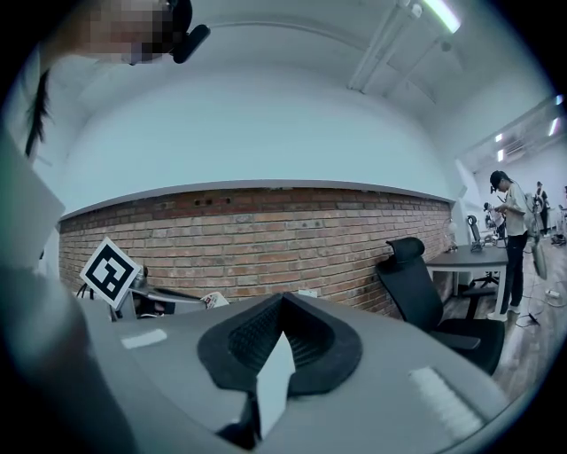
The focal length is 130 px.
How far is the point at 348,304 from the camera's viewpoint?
774 mm

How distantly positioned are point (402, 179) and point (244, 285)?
147.2 cm

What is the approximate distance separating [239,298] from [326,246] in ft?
1.974

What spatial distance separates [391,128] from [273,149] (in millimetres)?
1468

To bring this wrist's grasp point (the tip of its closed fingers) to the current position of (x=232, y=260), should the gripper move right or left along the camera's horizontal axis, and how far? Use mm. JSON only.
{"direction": "left", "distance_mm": 280}

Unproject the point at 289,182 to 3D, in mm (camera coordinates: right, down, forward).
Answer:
(30, -248, 734)

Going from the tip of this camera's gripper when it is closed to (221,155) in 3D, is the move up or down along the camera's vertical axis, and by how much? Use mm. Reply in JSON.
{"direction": "up", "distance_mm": 454}

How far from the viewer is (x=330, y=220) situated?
0.852 metres

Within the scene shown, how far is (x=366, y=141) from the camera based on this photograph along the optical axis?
90.2 cm

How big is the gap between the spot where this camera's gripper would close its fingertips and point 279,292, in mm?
690

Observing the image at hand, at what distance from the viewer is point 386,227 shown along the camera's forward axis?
0.941 meters

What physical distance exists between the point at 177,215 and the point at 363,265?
1.268 metres

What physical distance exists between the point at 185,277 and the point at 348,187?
46.33 inches

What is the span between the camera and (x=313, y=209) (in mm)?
844

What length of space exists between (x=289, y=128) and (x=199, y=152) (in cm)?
59.0

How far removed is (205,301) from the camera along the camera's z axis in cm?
20.2

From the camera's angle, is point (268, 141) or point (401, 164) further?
point (401, 164)

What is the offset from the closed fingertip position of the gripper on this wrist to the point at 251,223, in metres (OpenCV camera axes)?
(-0.183, -0.071, 0.657)

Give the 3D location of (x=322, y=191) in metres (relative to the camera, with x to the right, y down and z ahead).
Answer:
(0.266, -0.234, 0.879)

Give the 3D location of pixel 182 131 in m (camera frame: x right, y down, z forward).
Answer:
(-0.681, -0.638, 0.664)

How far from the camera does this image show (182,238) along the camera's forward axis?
0.679 m

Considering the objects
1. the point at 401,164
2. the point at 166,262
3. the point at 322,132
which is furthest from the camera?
the point at 401,164

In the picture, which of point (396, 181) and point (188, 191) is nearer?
point (188, 191)

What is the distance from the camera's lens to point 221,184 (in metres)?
0.675

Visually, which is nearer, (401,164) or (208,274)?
(208,274)

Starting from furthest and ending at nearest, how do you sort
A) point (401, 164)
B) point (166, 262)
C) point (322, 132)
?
1. point (401, 164)
2. point (322, 132)
3. point (166, 262)

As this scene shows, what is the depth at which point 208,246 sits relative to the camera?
0.699 metres
